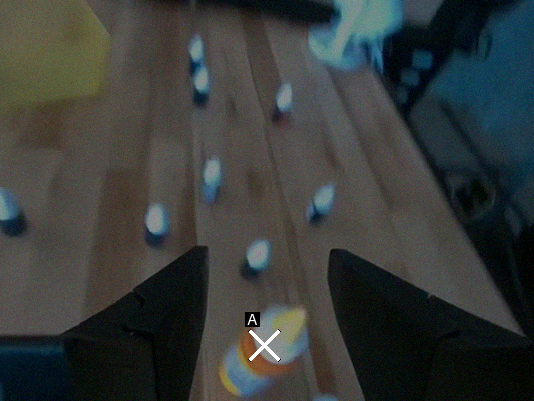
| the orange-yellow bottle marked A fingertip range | 4.1 in |
